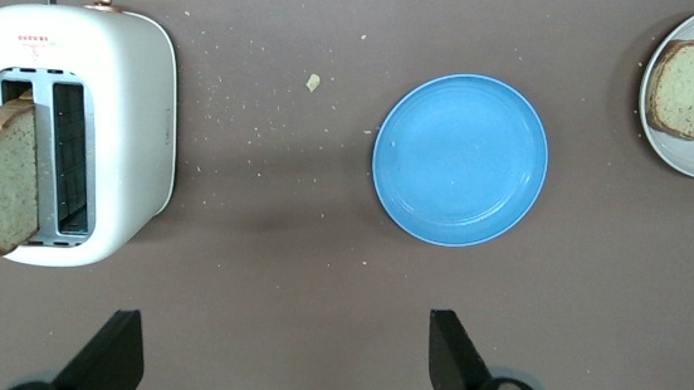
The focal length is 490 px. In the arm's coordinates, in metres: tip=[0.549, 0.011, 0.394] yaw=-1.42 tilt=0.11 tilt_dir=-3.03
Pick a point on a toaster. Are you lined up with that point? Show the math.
Toaster: at (97, 67)
Going straight down, the gripper lands at: (310, 120)
Error right in the picture ≈ -0.165 m
Error up in the picture ≈ 0.075 m
Picture right, in the arm's axes = (cos(yaw), sin(yaw)) = (cos(-1.42), sin(-1.42)) = (0.150, -0.989)
Picture up, in the arm's axes = (-sin(yaw), cos(yaw)) = (0.989, 0.150)
Move = error right * picture right + error up * picture up = -0.165 * (0.150, -0.989) + 0.075 * (0.989, 0.150) = (0.049, 0.174) m
Target = tip + move = (0.549, 0.011) + (0.049, 0.174) = (0.598, 0.185) m
Distance to move = sqrt(0.049^2 + 0.174^2) = 0.181 m
Lined up (within 0.02 m)? 0.181 >= 0.02, so no
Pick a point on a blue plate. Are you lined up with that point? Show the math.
Blue plate: at (460, 155)
Going straight down, the gripper lands at: (310, 120)
Error right in the picture ≈ 0.173 m
Error up in the picture ≈ -0.045 m
Picture right, in the arm's axes = (cos(yaw), sin(yaw)) = (cos(-1.42), sin(-1.42)) = (0.150, -0.989)
Picture up, in the arm's axes = (-sin(yaw), cos(yaw)) = (0.989, 0.150)
Move = error right * picture right + error up * picture up = 0.173 * (0.150, -0.989) + (-0.045) * (0.989, 0.150) = (-0.019, -0.178) m
Target = tip + move = (0.549, 0.011) + (-0.019, -0.178) = (0.530, -0.167) m
Distance to move = sqrt((-0.019)^2 + (-0.178)^2) = 0.179 m
Lined up (within 0.02 m)? 0.179 >= 0.02, so no
